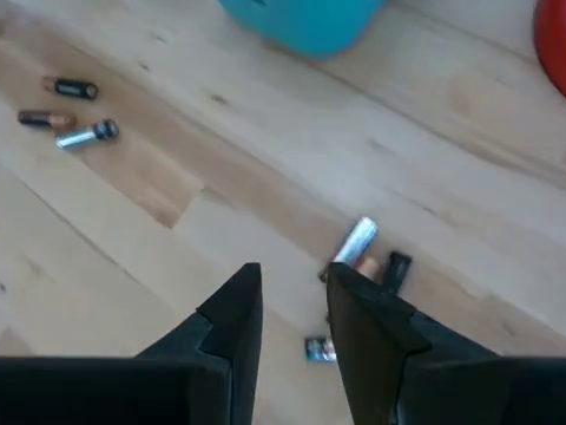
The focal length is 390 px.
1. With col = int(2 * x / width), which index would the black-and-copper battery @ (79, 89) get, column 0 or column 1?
column 0
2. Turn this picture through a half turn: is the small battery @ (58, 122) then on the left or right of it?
right
